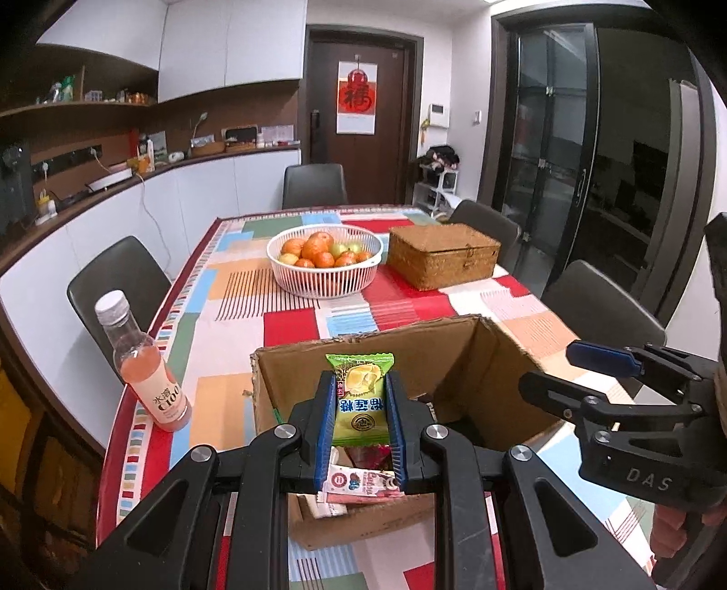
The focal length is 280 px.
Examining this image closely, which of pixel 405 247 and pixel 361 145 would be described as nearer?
pixel 405 247

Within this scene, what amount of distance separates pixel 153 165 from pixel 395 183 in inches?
79.71

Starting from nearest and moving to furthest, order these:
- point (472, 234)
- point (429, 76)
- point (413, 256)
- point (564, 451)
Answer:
1. point (564, 451)
2. point (413, 256)
3. point (472, 234)
4. point (429, 76)

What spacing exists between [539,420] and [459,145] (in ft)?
7.62

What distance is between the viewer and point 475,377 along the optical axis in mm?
300

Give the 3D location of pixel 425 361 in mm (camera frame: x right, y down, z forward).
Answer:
(70, 56, 289)

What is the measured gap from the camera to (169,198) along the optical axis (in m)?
1.37

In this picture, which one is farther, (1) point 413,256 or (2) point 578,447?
(1) point 413,256

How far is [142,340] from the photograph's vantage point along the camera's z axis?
0.785ft

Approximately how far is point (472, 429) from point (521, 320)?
32.3 centimetres

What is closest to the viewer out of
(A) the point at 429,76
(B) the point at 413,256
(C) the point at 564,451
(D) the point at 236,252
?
(C) the point at 564,451

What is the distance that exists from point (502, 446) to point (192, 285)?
67.5 cm

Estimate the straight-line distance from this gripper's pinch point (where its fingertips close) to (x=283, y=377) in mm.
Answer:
134

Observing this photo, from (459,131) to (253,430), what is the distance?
2.42m

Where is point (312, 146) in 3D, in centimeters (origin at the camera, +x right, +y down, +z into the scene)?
(-39.8, -135.6, 202.8)

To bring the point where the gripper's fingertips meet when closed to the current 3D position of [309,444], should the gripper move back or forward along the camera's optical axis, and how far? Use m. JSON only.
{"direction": "back", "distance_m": 0.057}

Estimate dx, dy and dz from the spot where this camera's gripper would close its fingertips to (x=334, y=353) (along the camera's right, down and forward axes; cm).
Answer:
(-2.3, 0.4, 11.2)

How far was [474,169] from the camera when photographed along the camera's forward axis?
71.21 inches

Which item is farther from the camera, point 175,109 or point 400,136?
point 400,136

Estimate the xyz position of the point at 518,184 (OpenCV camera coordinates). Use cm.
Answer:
(106.8, -83.8, 153.6)

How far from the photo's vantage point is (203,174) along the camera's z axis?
1.53 m

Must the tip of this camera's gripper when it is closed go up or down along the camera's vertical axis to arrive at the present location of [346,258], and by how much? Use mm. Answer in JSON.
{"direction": "up", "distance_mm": 135}

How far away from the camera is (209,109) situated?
1.45 m

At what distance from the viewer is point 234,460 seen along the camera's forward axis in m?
0.07

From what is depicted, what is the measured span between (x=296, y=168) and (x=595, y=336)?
1.69 m

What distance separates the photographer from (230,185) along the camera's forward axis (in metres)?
1.64

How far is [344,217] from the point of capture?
102.6 centimetres
